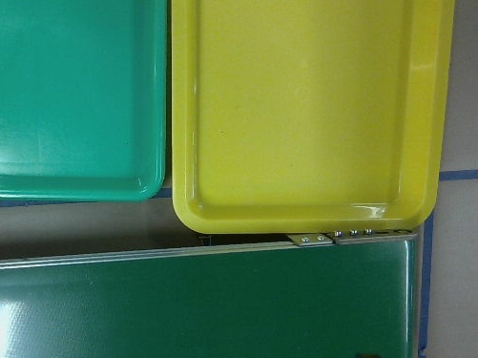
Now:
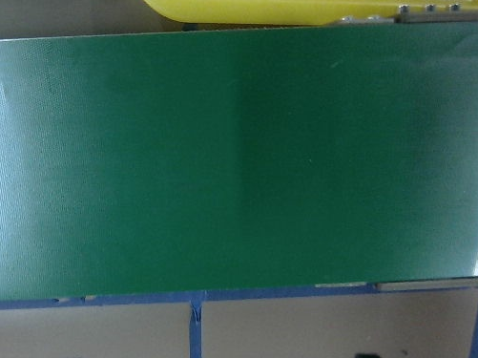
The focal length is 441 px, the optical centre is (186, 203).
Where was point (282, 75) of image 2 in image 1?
[268, 276]
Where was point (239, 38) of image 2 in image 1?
[242, 257]
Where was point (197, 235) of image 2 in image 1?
out of view
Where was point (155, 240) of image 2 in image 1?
out of view
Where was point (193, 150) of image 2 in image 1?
[216, 319]
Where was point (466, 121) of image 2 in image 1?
[380, 297]
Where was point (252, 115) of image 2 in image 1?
[251, 298]
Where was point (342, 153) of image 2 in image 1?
[307, 318]
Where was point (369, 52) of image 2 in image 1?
[319, 261]
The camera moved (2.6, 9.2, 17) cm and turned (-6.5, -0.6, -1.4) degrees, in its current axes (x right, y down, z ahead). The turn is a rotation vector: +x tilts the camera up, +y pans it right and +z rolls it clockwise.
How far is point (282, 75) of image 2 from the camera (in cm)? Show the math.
Match in image 1: (268, 276)
Lens distortion: small
Without the rotation = (268, 276) rotated by (6.5, 0.6, 1.4) degrees = (271, 227)
Parallax in y = 227 - 75 = 152 px
Pixels from centre = 227 - 203 = 24 px
Depth = (focal length · move down - pixels from centre · move ahead) / parallax = (441 · 9.2 - 24 · 17) / 152 = (4057.2 - 408) / 152 = 3649.2 / 152 = 24.0 cm
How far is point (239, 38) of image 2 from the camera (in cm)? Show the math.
Match in image 1: (242, 257)
Lens distortion: small
Without the rotation = (242, 257) rotated by (6.5, 0.6, 1.4) degrees = (246, 208)
Parallax in y = 208 - 38 = 170 px
Pixels from centre = 208 - 203 = 5 px
Depth = (focal length · move down - pixels from centre · move ahead) / parallax = (441 · 9.2 - 5 · 17) / 170 = (4057.2 - 85) / 170 = 3972.2 / 170 = 23.4 cm
